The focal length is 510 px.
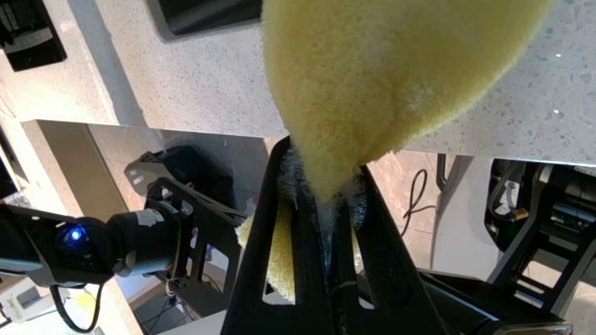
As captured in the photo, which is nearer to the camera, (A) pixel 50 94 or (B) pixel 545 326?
(B) pixel 545 326

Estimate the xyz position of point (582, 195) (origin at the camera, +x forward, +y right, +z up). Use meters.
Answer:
(0.961, 0.516, -0.051)

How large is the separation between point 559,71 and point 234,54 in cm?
25.9

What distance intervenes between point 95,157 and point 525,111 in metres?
3.350

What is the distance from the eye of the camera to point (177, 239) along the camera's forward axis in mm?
677

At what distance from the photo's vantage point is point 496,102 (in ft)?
0.936

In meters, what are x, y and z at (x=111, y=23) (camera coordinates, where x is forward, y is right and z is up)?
(0.577, -0.218, 0.167)

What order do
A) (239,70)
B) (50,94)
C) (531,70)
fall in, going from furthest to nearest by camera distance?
(50,94) → (239,70) → (531,70)

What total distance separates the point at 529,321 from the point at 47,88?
825mm

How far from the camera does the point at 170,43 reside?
502 mm

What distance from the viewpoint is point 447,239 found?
3.978 feet

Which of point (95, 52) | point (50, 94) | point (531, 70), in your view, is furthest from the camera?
point (50, 94)

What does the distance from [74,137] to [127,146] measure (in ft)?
1.736

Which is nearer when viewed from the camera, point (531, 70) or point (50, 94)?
point (531, 70)

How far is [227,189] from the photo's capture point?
7.942 feet

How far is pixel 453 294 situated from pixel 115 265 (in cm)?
43.1

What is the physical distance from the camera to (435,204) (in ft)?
3.982

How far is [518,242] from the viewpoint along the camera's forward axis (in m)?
0.959

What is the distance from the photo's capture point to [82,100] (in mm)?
755

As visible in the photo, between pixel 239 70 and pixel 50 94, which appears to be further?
pixel 50 94

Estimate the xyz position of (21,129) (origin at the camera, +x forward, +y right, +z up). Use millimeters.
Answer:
(1145, -647, 90)

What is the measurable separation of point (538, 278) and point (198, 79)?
742 mm

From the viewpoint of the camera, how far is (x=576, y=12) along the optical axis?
0.783ft
